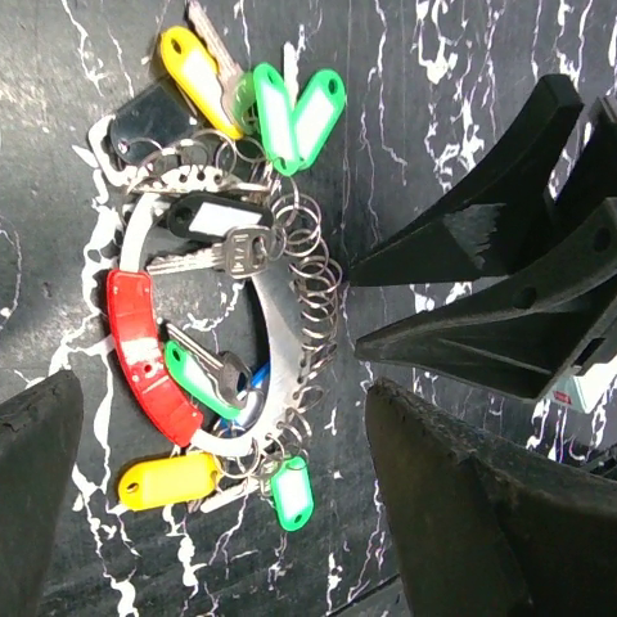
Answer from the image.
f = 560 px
### Is it necessary for the green key @ (x=291, y=489) to move right to become aligned with the motionless gripper?
nope

### Compared to the yellow key @ (x=162, y=481), is the green key @ (x=291, y=489) more to the left or to the right in this photo?
right

